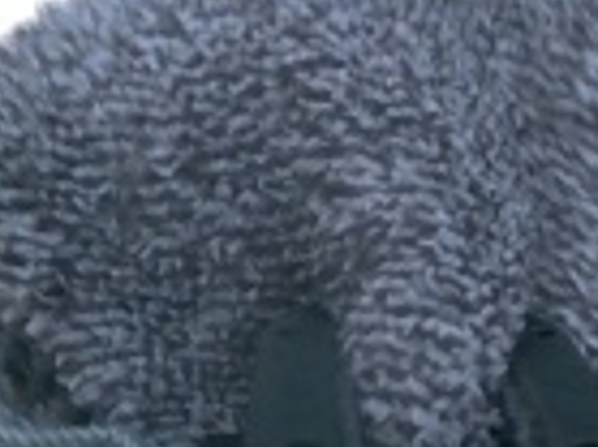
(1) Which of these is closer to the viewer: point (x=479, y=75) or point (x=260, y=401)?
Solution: point (x=260, y=401)
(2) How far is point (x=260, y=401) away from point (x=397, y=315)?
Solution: 0.6 in
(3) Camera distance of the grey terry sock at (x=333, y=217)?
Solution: 3.7 in
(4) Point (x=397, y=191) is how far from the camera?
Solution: 3.7 in
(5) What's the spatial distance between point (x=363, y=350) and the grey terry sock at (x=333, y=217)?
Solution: 0.6 in
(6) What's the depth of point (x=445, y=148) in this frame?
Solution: 3.8 in
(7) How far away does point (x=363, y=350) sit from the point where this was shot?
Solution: 3.4 in
